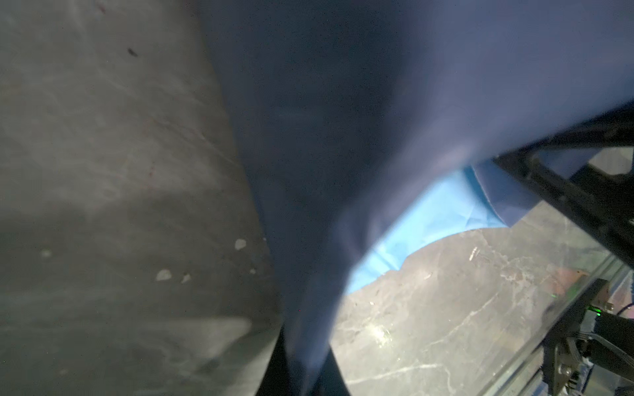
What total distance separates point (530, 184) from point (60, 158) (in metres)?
0.174

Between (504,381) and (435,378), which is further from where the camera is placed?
(504,381)

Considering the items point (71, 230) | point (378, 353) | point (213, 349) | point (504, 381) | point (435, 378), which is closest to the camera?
point (71, 230)

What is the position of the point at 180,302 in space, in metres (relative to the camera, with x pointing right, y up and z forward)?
(-0.045, -0.035, 0.081)

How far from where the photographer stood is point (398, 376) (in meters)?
0.143

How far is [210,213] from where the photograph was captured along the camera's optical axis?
8.3 cm

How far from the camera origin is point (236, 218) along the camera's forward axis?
0.087 m

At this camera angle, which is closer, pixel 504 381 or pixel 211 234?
pixel 211 234

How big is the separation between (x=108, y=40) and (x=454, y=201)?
17.4 centimetres

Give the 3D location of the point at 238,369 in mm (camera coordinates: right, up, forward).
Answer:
(-28, -66, 93)

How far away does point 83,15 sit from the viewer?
0.206 feet

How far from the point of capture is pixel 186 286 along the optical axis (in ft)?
0.266

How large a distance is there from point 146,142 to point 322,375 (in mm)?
87

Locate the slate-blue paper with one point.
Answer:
[377, 102]

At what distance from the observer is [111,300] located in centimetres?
7.2

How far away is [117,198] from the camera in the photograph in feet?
0.230

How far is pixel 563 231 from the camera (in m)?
0.259
